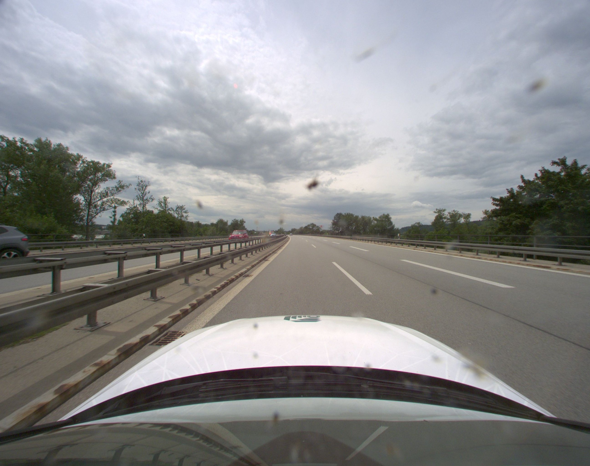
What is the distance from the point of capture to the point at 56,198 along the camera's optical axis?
44945 mm

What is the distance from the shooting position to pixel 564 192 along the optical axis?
710 inches

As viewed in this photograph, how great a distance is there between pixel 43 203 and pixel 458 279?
65.8 metres

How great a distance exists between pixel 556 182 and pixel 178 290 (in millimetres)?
28128

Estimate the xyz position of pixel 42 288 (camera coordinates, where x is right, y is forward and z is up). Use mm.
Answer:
(-4807, 4142, -1051)

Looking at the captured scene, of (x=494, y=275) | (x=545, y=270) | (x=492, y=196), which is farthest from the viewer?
(x=492, y=196)

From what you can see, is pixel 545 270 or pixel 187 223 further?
pixel 187 223

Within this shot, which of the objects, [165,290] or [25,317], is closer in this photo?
[25,317]

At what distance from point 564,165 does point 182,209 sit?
256 feet

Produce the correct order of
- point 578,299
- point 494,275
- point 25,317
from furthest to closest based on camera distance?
point 494,275 > point 578,299 > point 25,317

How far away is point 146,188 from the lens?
221 feet

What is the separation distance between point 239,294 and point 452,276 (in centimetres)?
661

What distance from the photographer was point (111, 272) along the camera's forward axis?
20.7 feet

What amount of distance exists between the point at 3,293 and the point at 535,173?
118ft

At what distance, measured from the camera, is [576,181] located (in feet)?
60.4

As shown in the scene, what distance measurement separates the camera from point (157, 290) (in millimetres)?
4665

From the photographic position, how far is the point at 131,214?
2559 inches

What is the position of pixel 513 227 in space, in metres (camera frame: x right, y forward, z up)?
(21.34, 21.97, 0.43)

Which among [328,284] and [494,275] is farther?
[494,275]

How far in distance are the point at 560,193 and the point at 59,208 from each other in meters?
74.9

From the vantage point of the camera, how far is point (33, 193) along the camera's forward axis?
41961 millimetres

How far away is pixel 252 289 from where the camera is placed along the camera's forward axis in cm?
592

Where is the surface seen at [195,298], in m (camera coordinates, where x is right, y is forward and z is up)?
(-2.26, 4.80, -1.44)
